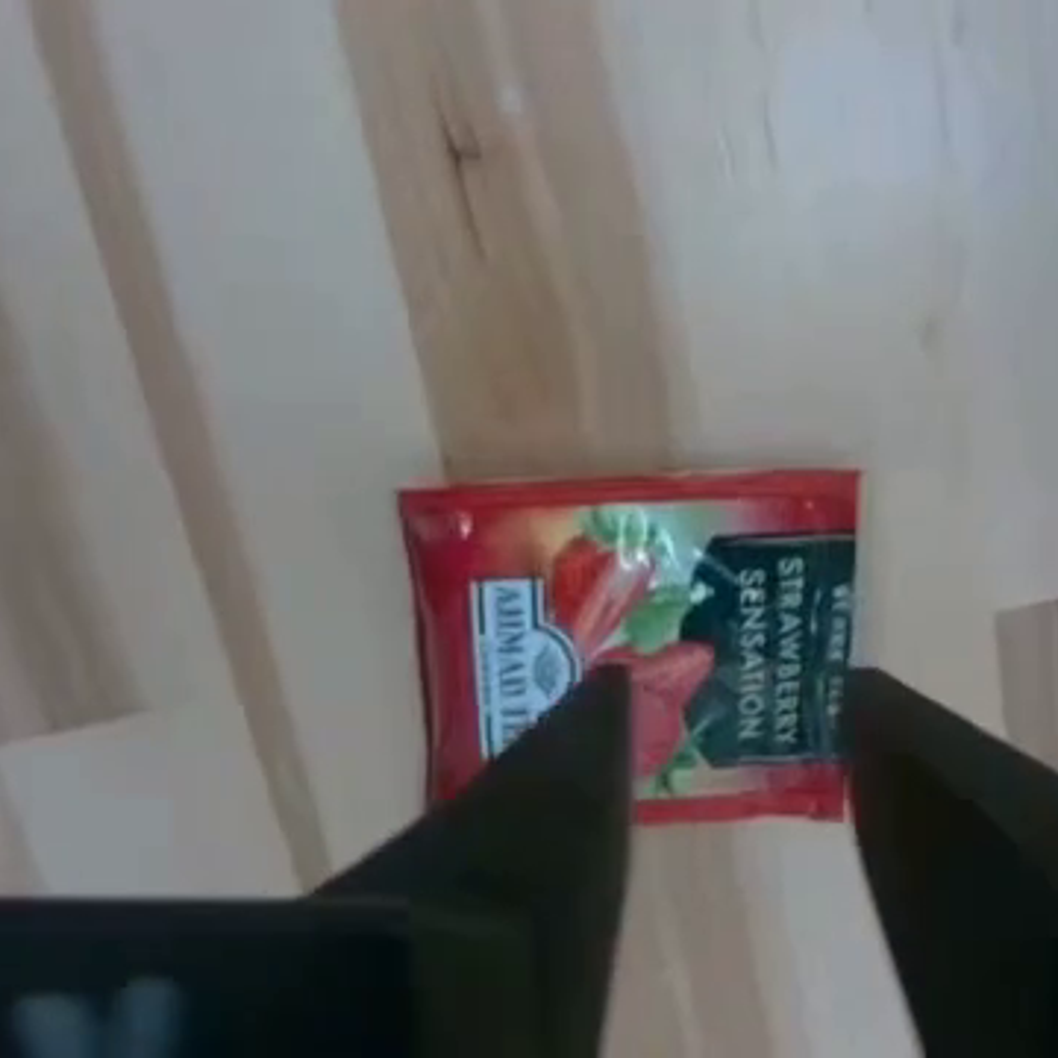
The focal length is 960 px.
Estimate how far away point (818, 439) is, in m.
0.16
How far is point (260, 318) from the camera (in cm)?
14.9
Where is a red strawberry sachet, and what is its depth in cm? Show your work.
Location: (674, 577)
Edge pixels: (421, 651), (850, 644)
Apparent size = sqrt((850 - 421)**2 + (651 - 644)**2) = 429 px
Physical size ~ 7.3 cm
Distance from the camera = focal length * physical size / apparent size = 960 * 7.3 / 429 = 16.3 cm
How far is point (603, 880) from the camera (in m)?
0.08
